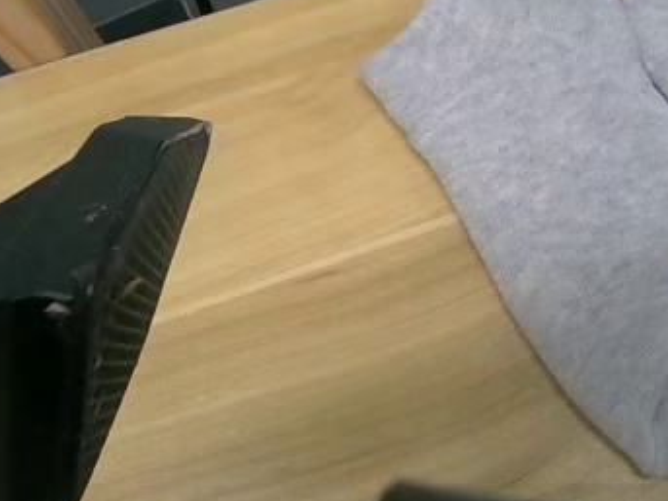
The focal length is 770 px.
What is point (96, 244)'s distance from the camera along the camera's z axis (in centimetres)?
6.8

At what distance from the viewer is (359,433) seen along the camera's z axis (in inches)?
8.81

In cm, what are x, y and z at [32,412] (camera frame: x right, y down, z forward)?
(-2.6, 1.4, 7.0)

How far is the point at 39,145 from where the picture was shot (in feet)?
0.873

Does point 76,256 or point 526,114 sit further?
point 526,114

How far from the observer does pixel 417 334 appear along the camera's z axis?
231mm

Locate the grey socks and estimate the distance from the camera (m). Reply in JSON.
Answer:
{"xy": [637, 172], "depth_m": 0.220}

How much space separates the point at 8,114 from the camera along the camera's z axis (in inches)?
10.64

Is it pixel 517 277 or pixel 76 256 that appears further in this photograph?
pixel 517 277

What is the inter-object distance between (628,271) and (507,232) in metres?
0.037

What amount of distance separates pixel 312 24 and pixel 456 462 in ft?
0.524

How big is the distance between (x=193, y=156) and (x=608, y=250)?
0.157 meters

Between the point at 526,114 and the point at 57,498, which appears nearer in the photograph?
the point at 57,498

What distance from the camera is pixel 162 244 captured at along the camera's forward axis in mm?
84

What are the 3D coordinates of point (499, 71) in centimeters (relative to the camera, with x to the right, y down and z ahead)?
(5.5, -5.9, 24.5)

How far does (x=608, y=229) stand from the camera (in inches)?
8.60

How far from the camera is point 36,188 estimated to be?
7.7cm

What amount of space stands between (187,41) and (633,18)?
15.7cm
